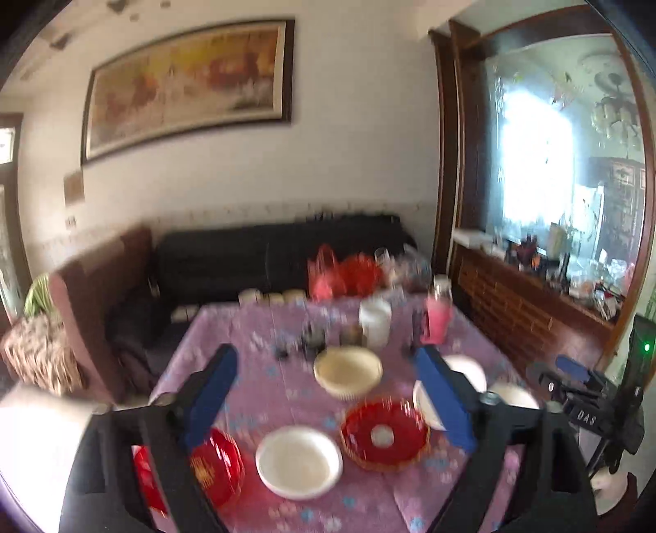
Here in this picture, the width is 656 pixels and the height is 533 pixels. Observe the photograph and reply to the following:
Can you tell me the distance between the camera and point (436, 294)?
0.60 meters

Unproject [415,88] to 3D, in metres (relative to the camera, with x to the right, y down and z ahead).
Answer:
(0.711, -1.528, 1.540)

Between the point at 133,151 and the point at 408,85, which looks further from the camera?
the point at 408,85

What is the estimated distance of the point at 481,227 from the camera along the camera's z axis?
58.85 inches

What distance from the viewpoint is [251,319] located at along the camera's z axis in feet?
2.53

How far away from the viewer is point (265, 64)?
1316mm

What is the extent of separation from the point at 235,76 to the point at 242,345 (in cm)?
182.3

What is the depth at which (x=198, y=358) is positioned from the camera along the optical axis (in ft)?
1.89

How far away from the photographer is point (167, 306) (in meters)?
1.38

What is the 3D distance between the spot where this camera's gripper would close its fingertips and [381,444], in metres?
0.39

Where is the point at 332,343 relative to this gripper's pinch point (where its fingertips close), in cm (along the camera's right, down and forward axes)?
(1.3, 14.6, 53.5)

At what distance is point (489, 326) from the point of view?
118.6cm

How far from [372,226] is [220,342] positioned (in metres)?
1.32

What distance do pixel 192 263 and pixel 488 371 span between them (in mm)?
1692

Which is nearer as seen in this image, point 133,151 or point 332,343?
point 332,343

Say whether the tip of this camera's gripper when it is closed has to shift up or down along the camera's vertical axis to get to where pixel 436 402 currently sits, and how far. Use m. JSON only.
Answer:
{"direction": "down", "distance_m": 0.021}

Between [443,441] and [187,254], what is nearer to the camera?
[443,441]

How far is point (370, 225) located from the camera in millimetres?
1707

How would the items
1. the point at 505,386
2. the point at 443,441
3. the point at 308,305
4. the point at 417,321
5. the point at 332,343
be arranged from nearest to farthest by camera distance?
the point at 443,441 < the point at 505,386 < the point at 417,321 < the point at 332,343 < the point at 308,305

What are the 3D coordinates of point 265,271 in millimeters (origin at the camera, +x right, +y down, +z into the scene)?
(-402, -30, 1597)

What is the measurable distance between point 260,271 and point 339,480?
1.41 metres

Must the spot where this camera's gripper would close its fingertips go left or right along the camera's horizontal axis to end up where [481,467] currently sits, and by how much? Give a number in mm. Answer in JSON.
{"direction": "right", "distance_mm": 42}

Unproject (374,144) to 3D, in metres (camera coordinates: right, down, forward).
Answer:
(0.355, -0.995, 1.693)

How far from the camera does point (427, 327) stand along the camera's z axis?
605 mm

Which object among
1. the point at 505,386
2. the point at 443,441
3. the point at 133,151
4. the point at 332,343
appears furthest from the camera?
the point at 133,151

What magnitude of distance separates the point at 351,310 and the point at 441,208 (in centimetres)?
132.1

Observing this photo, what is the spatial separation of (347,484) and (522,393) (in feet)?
1.34
